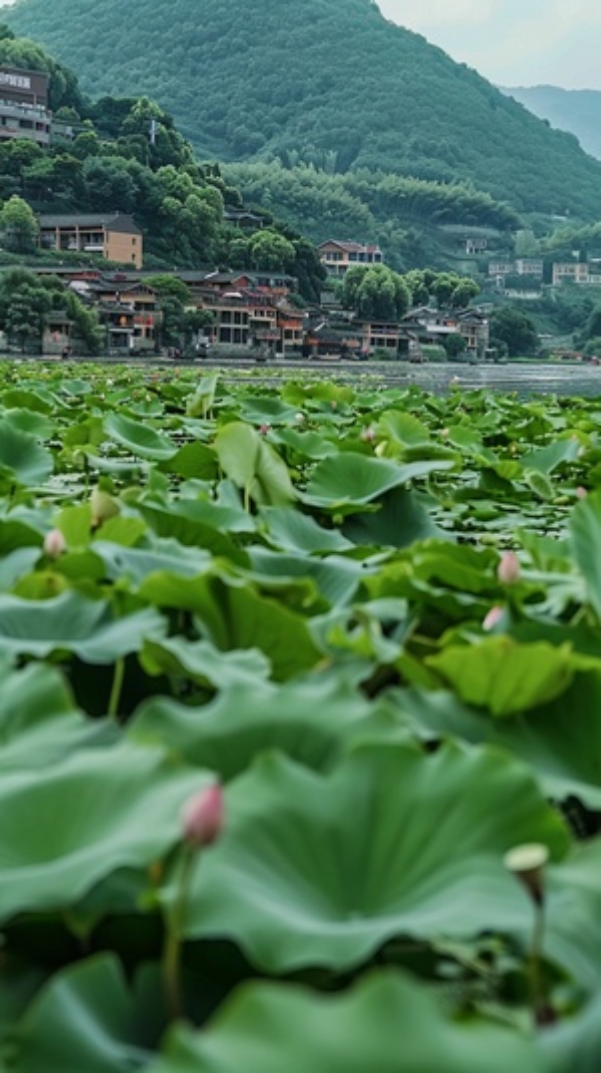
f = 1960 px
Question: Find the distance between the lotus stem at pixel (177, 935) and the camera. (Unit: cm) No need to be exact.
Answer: approx. 266 centimetres

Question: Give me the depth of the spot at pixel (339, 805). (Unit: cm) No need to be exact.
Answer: approx. 267 centimetres

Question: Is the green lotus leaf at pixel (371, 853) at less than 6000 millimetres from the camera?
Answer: yes

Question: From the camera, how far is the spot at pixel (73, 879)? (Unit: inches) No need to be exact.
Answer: approx. 105 inches

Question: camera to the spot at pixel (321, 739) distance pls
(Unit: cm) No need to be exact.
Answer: approx. 268 centimetres

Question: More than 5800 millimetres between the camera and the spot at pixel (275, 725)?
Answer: no

